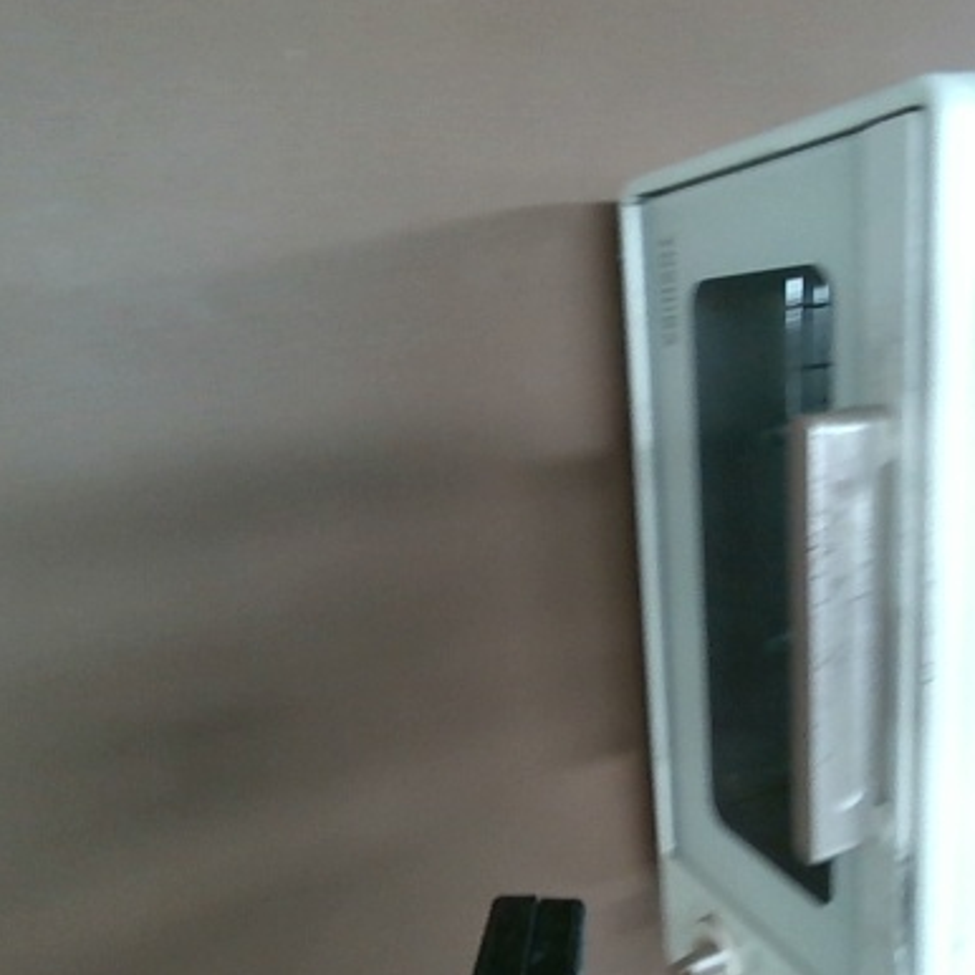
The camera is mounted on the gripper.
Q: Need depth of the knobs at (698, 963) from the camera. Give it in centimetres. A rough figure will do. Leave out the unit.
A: 42
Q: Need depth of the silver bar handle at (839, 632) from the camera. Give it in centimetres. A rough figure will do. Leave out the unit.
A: 28
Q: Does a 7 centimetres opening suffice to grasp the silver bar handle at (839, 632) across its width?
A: yes
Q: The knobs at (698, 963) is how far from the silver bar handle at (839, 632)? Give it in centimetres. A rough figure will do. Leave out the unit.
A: 20
